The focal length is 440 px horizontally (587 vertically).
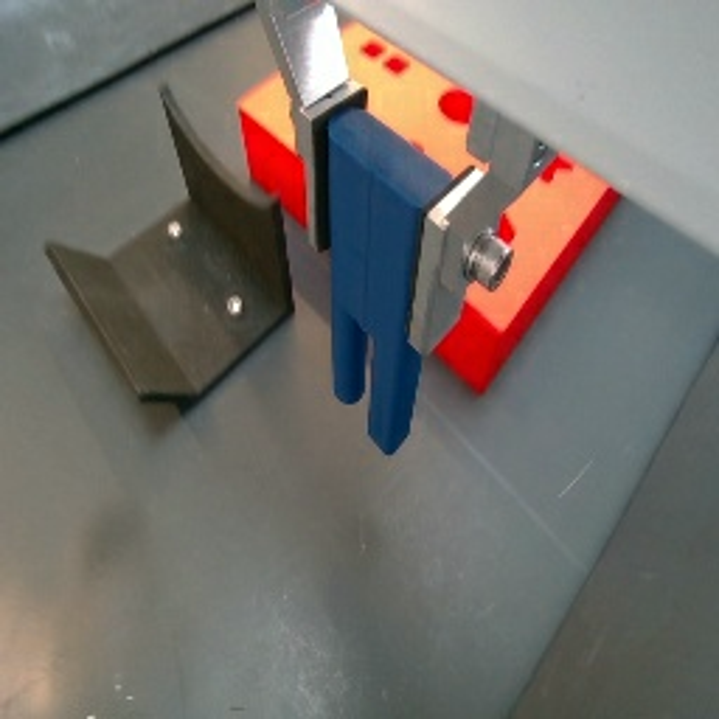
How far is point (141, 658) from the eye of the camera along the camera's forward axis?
0.210m

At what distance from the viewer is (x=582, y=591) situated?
0.704ft

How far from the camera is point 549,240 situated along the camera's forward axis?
10.24 inches

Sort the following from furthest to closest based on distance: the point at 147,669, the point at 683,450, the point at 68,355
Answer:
the point at 68,355 > the point at 683,450 > the point at 147,669

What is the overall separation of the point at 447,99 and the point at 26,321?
0.322 meters

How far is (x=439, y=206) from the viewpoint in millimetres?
107

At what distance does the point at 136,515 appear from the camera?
0.240 m

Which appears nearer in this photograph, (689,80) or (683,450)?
(689,80)

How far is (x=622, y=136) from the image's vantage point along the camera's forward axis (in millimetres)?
62

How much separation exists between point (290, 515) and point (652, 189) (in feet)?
0.691

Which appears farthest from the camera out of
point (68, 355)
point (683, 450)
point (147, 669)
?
point (68, 355)

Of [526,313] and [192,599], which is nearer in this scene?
[192,599]

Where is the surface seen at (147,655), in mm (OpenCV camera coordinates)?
(-99, 106, 211)

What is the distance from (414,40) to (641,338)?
0.279 meters

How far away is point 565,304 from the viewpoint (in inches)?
11.94

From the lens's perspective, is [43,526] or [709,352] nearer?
[43,526]

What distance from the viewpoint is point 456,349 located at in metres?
0.267

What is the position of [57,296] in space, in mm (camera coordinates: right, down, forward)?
(-207, -35, 307)

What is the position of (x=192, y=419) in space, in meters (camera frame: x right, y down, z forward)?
(-0.096, 0.026, 0.266)

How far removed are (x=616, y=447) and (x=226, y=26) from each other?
18.63 inches

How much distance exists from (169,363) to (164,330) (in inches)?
1.00

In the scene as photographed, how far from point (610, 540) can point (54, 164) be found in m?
0.456

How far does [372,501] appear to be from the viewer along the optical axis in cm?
24.4
